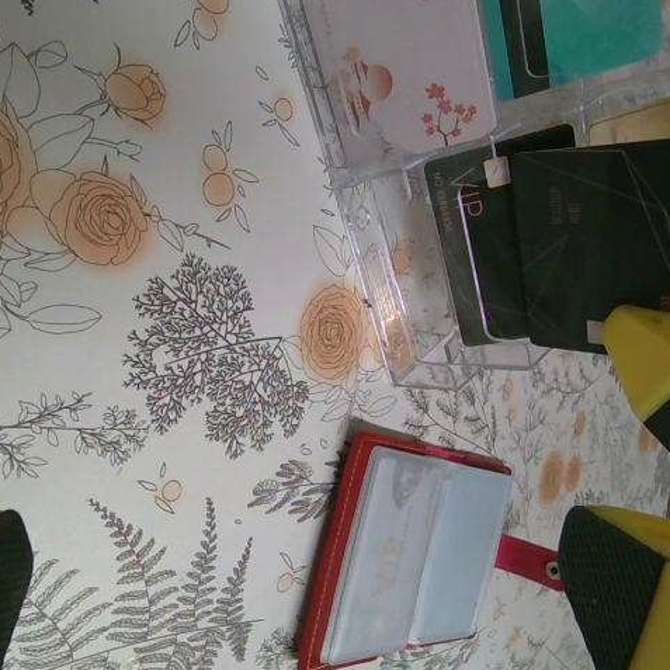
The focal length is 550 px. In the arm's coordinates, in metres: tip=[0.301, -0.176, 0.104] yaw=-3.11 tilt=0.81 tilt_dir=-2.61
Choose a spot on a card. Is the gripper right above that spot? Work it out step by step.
Card: pixel (597, 209)
Going straight down, the gripper lands at: (82, 432)
Gap right in the image ≈ 0.158 m
Gap up in the image ≈ 0.066 m
Image right, in the arm's axes = (cos(yaw), sin(yaw)) = (cos(-3.11), sin(-3.11)) = (-1.000, -0.032)
Image up, in the arm's axes = (-sin(yaw), cos(yaw)) = (0.032, -1.000)
Move = gap right * image right + gap up * image up = 0.158 * (-1.000, -0.032) + 0.066 * (0.032, -1.000) = (-0.156, -0.071) m
Goal = tip + move = (0.301, -0.176) + (-0.156, -0.071) = (0.145, -0.247) m
Distance to move = sqrt((-0.156)^2 + (-0.071)^2) = 0.171 m
Lined up (within 0.02 m)? 0.171 >= 0.02, so no
